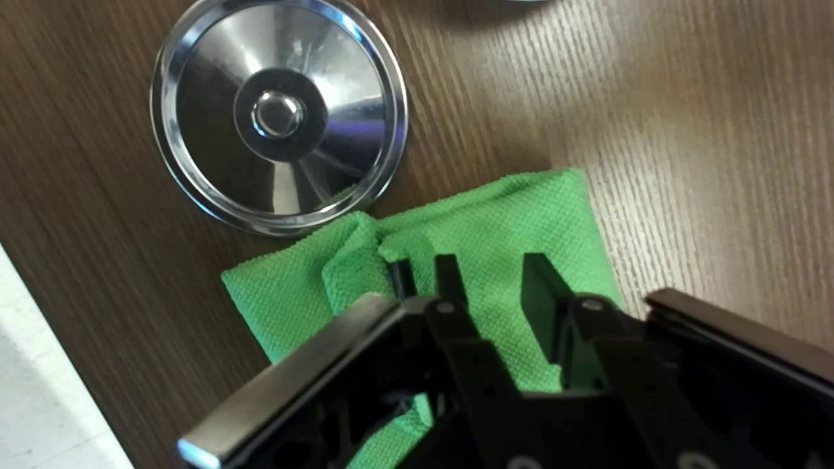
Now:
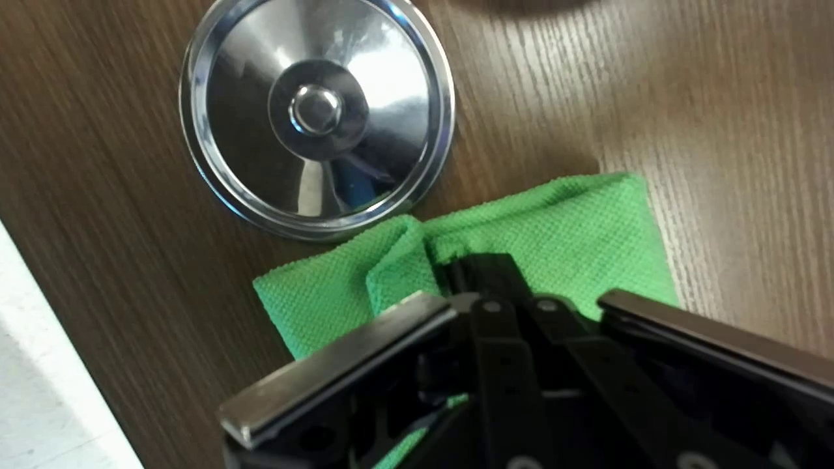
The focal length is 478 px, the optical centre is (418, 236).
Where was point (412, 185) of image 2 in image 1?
[370, 184]
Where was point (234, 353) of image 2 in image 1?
[208, 343]
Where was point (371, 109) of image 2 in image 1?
[330, 113]
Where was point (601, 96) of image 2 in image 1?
[544, 100]
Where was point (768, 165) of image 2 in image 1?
[703, 162]
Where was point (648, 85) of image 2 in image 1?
[588, 89]
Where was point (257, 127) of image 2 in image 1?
[223, 131]
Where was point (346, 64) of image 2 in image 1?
[305, 71]
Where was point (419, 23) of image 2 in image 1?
[372, 34]
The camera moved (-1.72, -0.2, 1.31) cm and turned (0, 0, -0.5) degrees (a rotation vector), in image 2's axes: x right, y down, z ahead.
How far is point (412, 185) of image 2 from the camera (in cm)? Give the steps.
Match in image 1: (370, 184)
Lens distortion: small
Corrected for the turn = (370, 184) rotated by (0, 0, 0.5) degrees = (370, 184)
Shift in x = 370 - 412 = -42 px
Pixels from centre = 370 - 418 = -48 px
Depth = (focal length · move right - pixels from centre · move ahead) / shift = (478 · (-1.72) - (-48) · 1.31) / (-42) = (-822.16 - (-62.88)) / (-42) = -759.28 / (-42) = 18.1 cm
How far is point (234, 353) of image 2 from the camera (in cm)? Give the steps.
Match in image 1: (208, 343)
Lens distortion: small
Corrected for the turn = (208, 343) rotated by (0, 0, 0.5) degrees = (207, 341)
Shift in x = 207 - 234 = -27 px
Pixels from centre = 207 - 418 = -211 px
Depth = (focal length · move right - pixels from centre · move ahead) / shift = (478 · (-1.72) - (-211) · 1.31) / (-27) = (-822.16 - (-276.41)) / (-27) = -545.75 / (-27) = 20.2 cm
